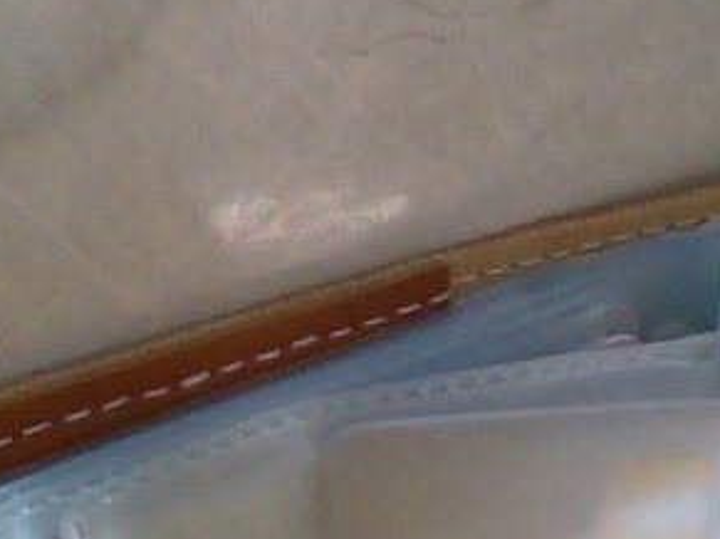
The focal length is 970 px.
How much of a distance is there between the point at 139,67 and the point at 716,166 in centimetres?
5.3

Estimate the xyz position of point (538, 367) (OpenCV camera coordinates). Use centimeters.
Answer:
(1.4, 0.8, 8.1)

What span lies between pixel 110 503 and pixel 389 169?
3.3cm

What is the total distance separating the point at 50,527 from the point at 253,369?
20 mm

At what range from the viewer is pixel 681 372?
0.280ft

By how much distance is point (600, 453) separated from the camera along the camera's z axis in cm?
8.5

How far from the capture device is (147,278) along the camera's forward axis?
70mm

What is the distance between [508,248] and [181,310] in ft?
0.091

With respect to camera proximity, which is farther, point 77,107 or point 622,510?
point 622,510

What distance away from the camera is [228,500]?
2.92 inches

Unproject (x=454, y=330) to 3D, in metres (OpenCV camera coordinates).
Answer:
(0.007, 0.005, 0.079)

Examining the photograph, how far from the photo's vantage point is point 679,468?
3.46 inches

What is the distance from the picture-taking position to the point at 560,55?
7.7cm

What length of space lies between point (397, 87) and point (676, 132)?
0.028m

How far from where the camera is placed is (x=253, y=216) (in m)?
0.072

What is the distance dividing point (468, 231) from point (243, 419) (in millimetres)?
24

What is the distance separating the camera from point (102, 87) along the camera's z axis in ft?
0.205

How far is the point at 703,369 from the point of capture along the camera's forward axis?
8.6cm

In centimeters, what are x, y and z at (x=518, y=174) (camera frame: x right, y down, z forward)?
(1.2, -0.7, 8.0)
